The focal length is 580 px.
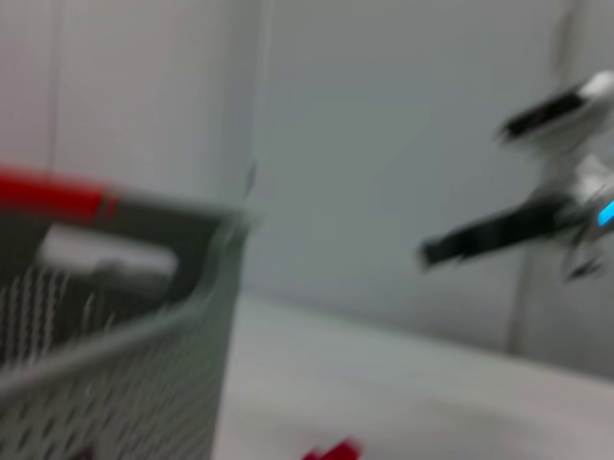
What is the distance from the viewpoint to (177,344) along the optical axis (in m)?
0.28

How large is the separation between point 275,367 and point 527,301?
1.178ft

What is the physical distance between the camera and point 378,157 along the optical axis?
0.83m

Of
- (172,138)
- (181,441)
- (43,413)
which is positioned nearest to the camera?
(43,413)

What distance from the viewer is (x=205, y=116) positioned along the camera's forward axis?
0.76m

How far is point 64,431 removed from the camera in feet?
0.69

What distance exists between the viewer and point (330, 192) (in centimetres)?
85.0

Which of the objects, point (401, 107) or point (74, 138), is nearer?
point (74, 138)

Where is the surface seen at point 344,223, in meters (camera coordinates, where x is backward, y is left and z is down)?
(-0.848, -0.064, -0.015)

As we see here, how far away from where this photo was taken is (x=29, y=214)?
0.42 metres

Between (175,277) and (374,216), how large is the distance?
1.621ft

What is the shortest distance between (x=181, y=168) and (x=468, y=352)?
46.4cm

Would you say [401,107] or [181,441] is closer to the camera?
[181,441]

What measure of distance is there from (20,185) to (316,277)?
51.2 cm

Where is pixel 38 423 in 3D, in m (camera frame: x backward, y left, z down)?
(-0.196, 0.087, 0.063)

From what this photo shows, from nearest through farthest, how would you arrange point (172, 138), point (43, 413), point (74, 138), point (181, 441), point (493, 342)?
point (43, 413)
point (181, 441)
point (74, 138)
point (172, 138)
point (493, 342)

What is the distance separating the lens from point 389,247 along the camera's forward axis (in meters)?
0.83

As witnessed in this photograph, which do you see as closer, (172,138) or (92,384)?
(92,384)

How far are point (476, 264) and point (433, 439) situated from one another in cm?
32.1

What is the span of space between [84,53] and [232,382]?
1.165 feet

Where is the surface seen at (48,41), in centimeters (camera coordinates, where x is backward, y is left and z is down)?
(-50.3, 21.5, -16.4)

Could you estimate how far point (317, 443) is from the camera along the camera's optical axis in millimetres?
508

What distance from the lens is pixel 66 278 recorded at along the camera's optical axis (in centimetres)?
41.5
